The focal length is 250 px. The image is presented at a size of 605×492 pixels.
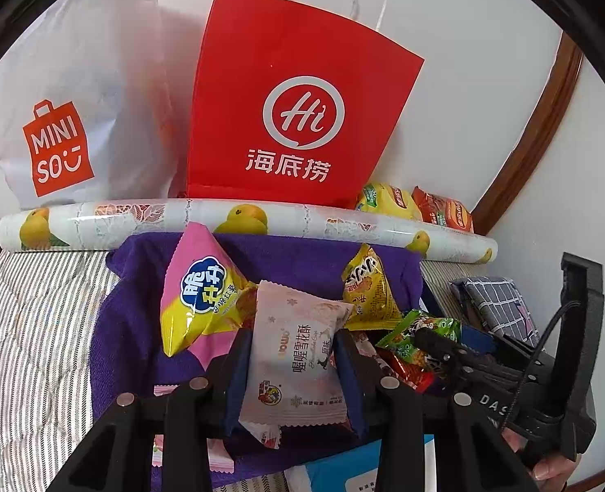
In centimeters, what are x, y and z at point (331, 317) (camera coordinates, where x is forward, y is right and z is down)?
(11.5, 1.4, 3.3)

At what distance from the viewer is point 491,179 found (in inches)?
20.08

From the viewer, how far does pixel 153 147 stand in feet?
0.722

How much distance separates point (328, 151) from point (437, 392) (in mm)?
286

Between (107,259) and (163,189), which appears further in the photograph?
(163,189)

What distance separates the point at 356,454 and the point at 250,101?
0.962ft

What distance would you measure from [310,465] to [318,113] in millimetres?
290

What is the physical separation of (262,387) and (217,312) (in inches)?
2.62

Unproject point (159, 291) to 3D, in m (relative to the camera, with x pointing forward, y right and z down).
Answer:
(0.193, -0.126, 0.038)

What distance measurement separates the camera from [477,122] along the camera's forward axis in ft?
1.260

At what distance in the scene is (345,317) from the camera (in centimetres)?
12.0

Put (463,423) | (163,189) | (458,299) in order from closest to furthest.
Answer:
(463,423) → (163,189) → (458,299)

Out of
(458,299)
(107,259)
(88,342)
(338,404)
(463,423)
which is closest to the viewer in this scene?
(463,423)

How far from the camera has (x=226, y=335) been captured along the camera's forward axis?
0.154 meters

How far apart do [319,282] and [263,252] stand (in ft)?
0.227

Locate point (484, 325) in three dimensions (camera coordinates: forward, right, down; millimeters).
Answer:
(290, 275, 110)

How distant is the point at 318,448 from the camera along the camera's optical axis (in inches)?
4.80

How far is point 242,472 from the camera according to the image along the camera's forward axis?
0.099 metres

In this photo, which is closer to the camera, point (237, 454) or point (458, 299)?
point (237, 454)

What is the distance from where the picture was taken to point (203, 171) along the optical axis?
256mm

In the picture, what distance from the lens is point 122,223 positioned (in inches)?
7.67

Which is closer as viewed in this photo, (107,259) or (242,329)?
(242,329)

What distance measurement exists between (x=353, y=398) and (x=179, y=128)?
31.4 cm
